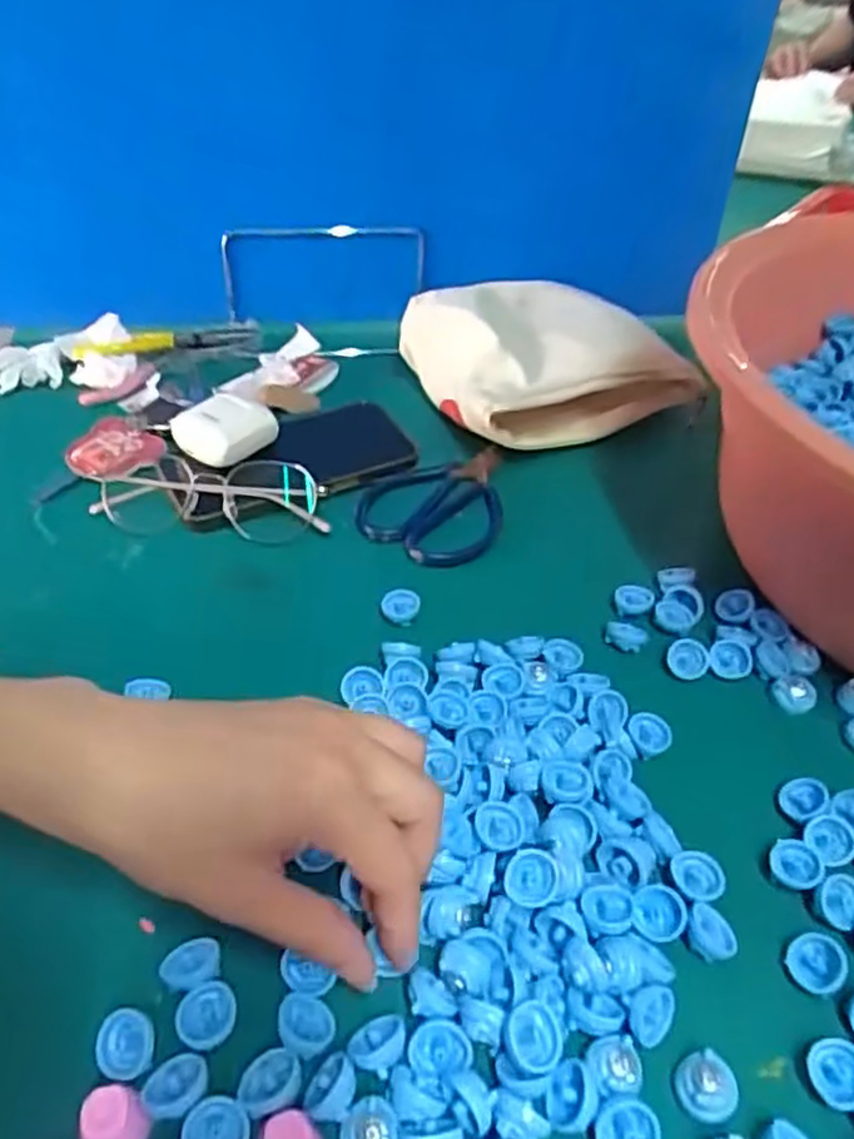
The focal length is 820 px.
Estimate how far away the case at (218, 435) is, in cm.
48.7
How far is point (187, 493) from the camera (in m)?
0.437
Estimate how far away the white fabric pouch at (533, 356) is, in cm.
55.1
